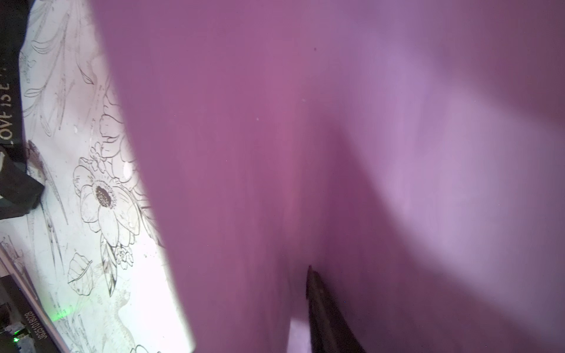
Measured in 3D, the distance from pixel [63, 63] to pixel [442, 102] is 0.28 m.
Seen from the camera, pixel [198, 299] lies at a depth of 0.13 m.
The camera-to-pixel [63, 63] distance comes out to 0.18 m.
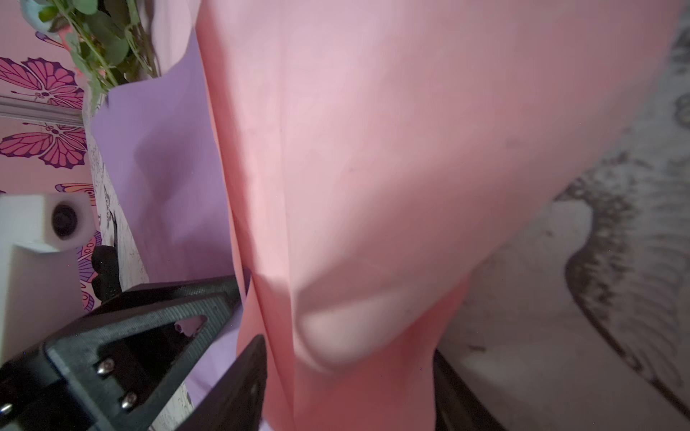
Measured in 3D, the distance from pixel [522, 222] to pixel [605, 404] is 0.05 m.
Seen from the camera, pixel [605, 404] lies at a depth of 0.06 m.
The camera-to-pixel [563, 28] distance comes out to 0.06 m.
